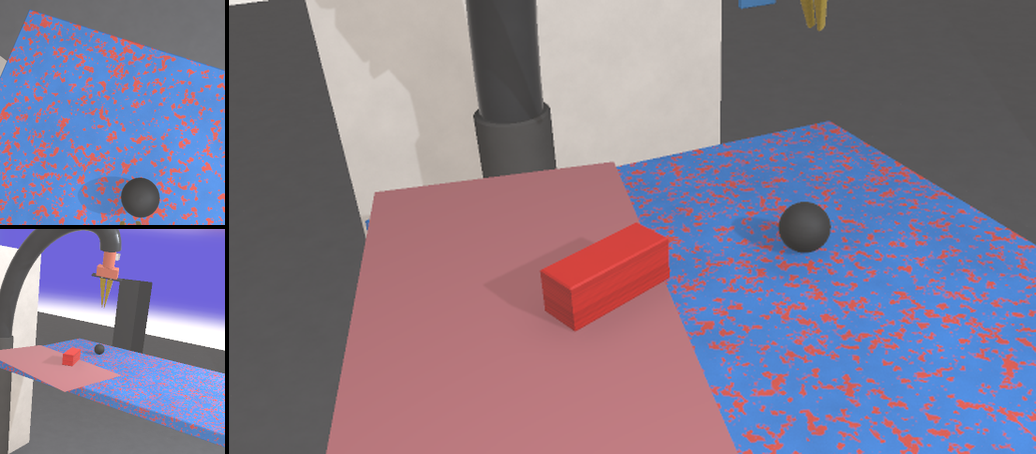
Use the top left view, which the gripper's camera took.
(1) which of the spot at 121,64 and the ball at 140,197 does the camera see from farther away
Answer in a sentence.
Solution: The spot at 121,64 is further.
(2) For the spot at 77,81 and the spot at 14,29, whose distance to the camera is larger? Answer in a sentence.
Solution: The spot at 14,29 is deeper.
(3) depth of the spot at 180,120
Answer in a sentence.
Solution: Its depth is about 37.3 cm.
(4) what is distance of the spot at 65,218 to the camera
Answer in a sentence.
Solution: The camera is 36.7 cm from the spot at 65,218.
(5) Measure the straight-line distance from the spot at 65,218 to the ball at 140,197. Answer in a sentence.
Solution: My estimate is 10.4 cm.
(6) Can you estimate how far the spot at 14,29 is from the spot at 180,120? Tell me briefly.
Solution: Somewhere around 98.5 cm.
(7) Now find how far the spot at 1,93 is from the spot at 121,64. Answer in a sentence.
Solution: They're about 16.0 cm apart.
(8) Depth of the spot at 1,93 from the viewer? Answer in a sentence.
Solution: Its depth is about 40.2 cm.
